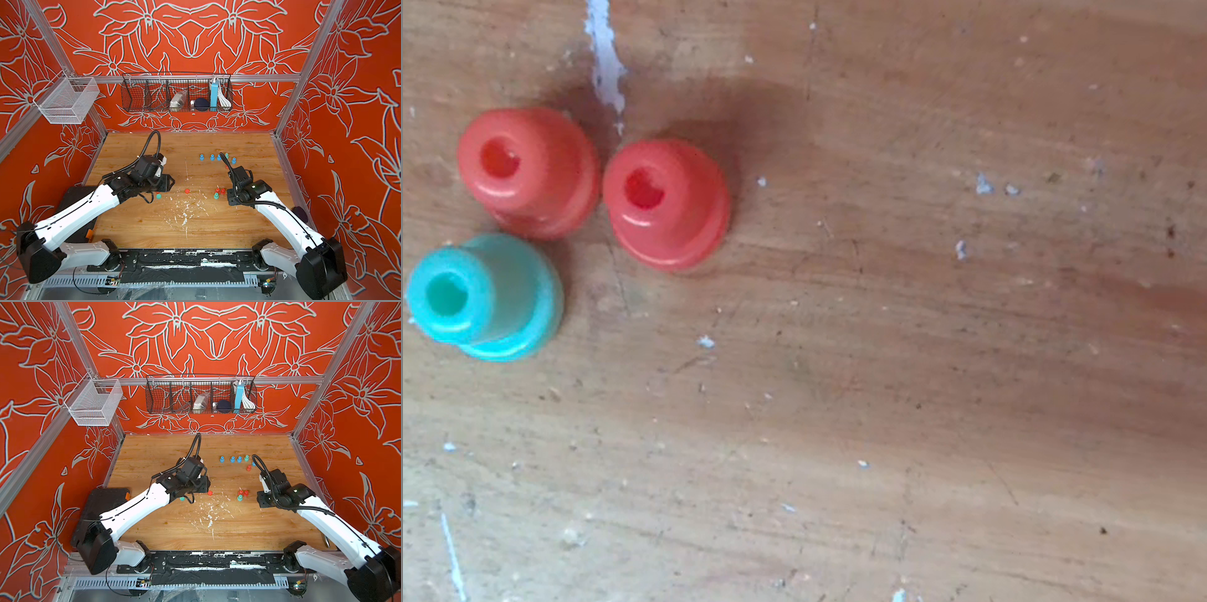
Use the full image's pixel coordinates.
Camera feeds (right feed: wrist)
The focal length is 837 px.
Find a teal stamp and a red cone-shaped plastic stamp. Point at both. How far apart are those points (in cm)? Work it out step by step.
Teal stamp: pixel (486, 297), depth ≈ 16.0 cm
Red cone-shaped plastic stamp: pixel (529, 171), depth ≈ 15.7 cm
Gap across the image ≈ 2.4 cm
Depth gap = 16.0 − 15.7 = 0.3 cm
Total distance = √(gap across the image² + depth gap²) = √(2.4² + 0.3²) = 2.4 cm
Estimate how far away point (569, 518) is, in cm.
19.6
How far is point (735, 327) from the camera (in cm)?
19.4
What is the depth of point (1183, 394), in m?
0.195
